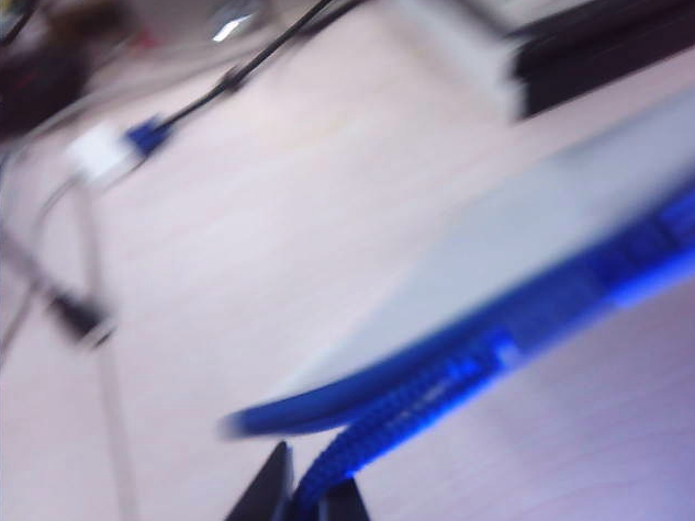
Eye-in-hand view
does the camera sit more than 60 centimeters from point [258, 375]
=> no
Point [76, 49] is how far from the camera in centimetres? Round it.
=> roughly 47 centimeters
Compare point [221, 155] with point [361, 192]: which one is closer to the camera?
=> point [361, 192]
